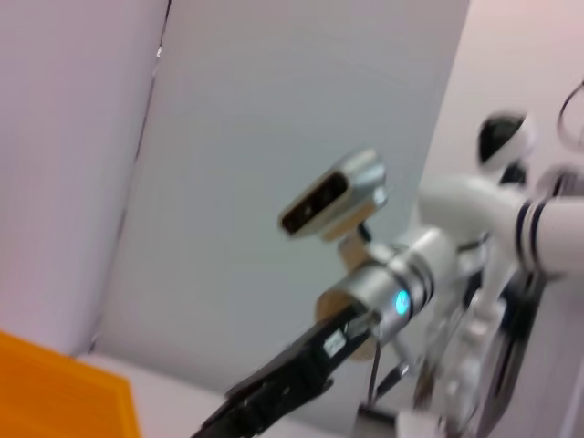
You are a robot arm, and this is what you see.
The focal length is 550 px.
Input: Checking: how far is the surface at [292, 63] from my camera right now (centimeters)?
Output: ~76.7cm
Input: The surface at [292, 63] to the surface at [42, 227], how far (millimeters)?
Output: ~386mm
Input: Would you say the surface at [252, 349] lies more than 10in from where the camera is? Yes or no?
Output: yes
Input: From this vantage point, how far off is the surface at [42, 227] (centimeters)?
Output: ~64.6cm
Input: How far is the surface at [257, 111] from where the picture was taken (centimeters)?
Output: ~78.4cm
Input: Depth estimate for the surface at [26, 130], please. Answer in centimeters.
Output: ~56.8cm
